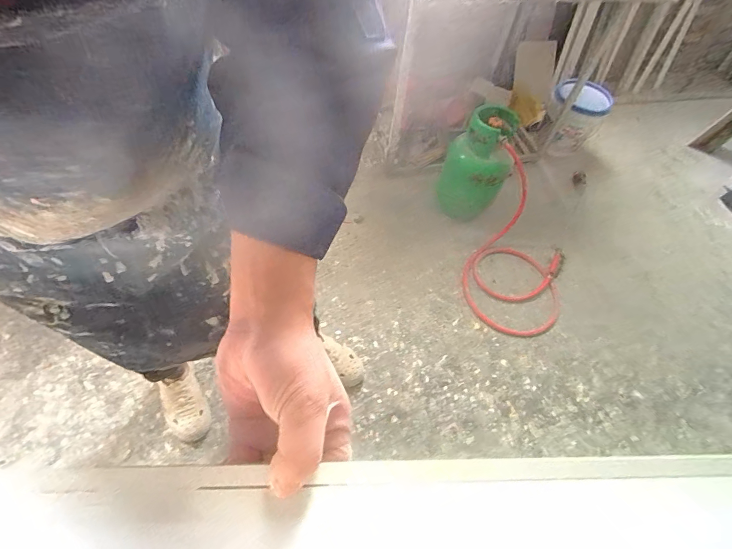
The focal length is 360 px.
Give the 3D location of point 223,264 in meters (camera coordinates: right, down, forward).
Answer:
(-0.222, -0.015, 0.561)

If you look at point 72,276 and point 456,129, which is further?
point 456,129

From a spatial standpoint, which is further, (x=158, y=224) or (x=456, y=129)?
(x=456, y=129)

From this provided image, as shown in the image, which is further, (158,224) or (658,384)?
(658,384)

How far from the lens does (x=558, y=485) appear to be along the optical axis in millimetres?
232

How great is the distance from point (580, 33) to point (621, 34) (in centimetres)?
22.5

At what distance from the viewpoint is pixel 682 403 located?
3.571 ft

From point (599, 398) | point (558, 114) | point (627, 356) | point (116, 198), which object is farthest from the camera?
point (558, 114)

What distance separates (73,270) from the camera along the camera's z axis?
439 mm

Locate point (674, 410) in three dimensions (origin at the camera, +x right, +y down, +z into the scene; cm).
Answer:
(91.9, 40.6, 107.9)

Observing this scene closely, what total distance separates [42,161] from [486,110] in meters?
1.44

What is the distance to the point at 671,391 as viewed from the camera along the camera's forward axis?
1.12 m

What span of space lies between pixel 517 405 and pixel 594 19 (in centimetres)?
222.3

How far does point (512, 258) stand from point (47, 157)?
1470 millimetres

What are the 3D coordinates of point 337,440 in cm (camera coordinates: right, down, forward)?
(-2.0, 11.3, 24.4)

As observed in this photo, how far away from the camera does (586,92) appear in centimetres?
163.4

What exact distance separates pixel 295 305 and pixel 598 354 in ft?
4.51

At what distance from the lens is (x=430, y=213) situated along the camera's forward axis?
5.578 ft

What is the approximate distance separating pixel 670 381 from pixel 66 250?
5.026ft

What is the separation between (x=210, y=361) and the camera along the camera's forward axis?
1.14m

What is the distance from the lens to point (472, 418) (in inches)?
42.53

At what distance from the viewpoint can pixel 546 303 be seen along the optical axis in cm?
130.0

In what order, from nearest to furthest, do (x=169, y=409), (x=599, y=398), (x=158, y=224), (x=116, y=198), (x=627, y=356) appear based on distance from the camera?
1. (x=116, y=198)
2. (x=158, y=224)
3. (x=169, y=409)
4. (x=599, y=398)
5. (x=627, y=356)
